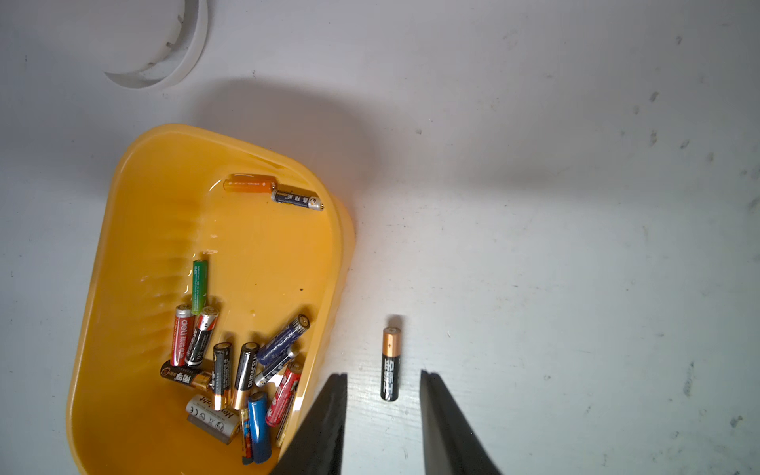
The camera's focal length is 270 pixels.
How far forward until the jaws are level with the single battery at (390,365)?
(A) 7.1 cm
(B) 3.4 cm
A
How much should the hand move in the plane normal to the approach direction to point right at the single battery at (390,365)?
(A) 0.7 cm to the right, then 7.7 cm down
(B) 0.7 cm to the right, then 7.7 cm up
A
